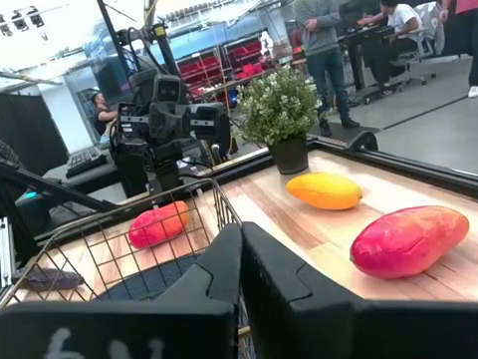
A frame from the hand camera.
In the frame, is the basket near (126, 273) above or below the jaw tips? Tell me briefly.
The basket near (126, 273) appears below the jaw tips in the frame.

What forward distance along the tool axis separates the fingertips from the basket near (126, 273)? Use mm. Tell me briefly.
I'd say 332mm.

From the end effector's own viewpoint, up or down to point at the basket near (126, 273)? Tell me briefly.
Go down.

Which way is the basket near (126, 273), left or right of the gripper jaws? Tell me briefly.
Going by the photo, left.

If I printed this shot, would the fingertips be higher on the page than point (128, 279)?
Yes.

